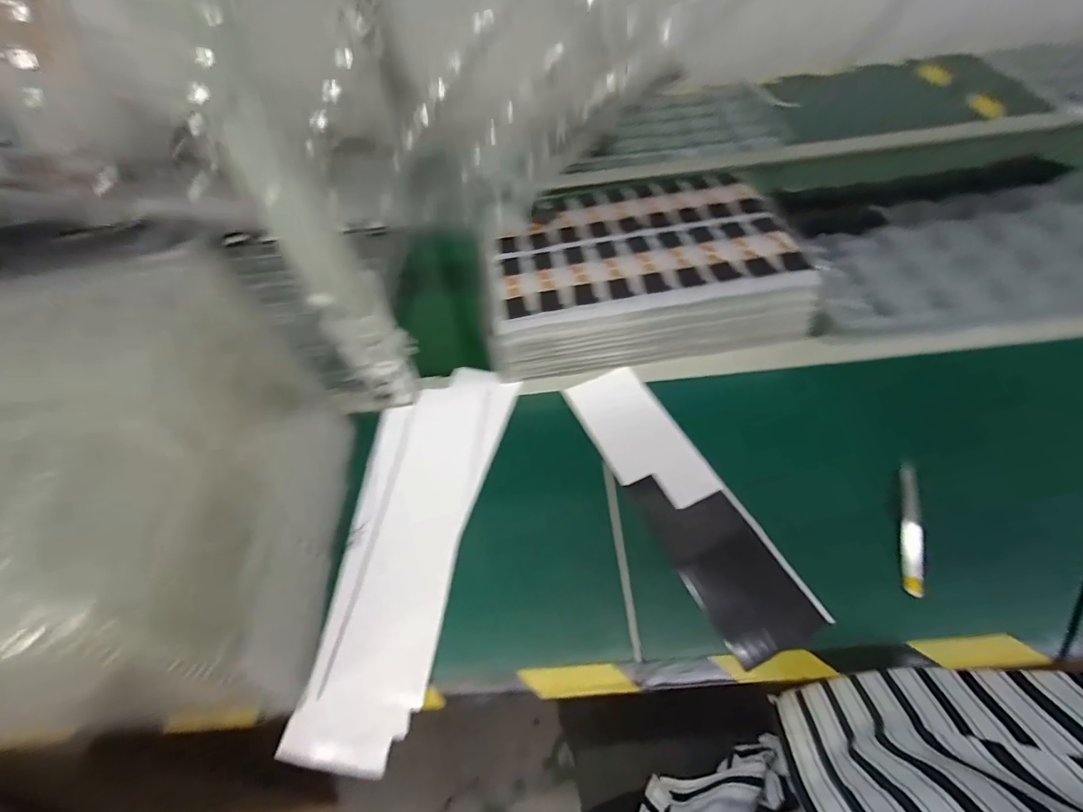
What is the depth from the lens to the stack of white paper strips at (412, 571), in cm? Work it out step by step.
Edges: (466, 367), (337, 775)
Actual size parallel to the image plane ~ 41.4 cm
Size in pixels = sqrt((466 - 337)**2 + (775 - 367)**2) = 428 px
Focal length ~ 470 px
Depth = focal length * actual size / size in pixels = 470 * 41.4 / 428 = 45.5 cm
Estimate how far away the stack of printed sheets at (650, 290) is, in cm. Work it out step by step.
Edges: (488, 299), (806, 252)
Actual size parallel to the image plane ~ 40.2 cm
Size in pixels = sqrt((806 - 488)**2 + (299 - 252)**2) = 321 px
Depth = focal length * actual size / size in pixels = 470 * 40.2 / 321 = 58.9 cm
